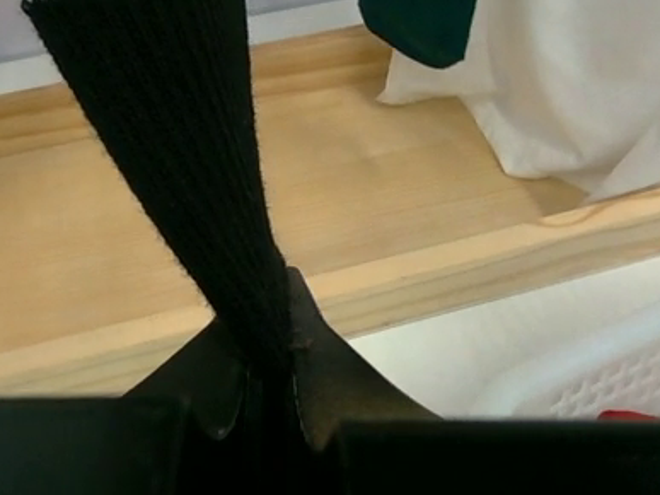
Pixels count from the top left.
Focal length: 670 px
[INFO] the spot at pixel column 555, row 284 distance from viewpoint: 0.44m
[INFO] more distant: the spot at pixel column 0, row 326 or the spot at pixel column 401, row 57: The spot at pixel column 401, row 57
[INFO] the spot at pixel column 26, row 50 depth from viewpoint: 0.60m
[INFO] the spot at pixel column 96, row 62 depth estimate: 0.07m
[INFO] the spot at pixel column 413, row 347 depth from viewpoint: 0.41m
